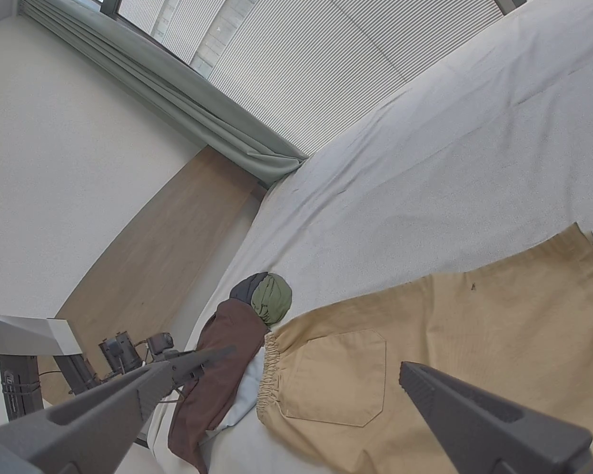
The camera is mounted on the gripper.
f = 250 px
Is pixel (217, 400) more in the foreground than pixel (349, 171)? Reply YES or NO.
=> YES
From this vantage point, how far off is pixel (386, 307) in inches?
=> 12.1
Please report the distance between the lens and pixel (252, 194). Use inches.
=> 58.4
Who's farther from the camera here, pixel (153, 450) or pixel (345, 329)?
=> pixel (153, 450)
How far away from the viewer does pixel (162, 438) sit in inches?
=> 21.1
